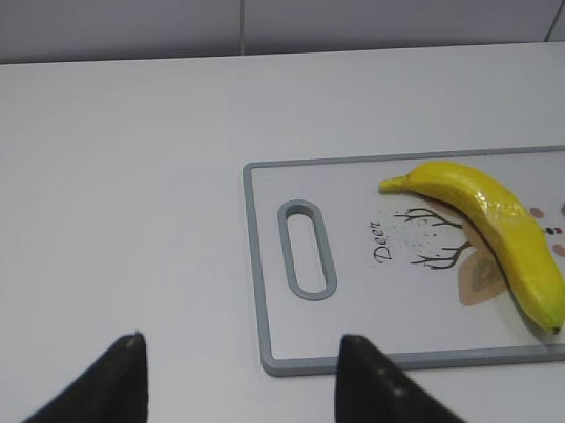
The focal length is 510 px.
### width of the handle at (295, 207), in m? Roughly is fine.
The handle at (295, 207): about 0.04 m.

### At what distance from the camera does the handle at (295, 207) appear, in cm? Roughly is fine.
Around 47 cm.

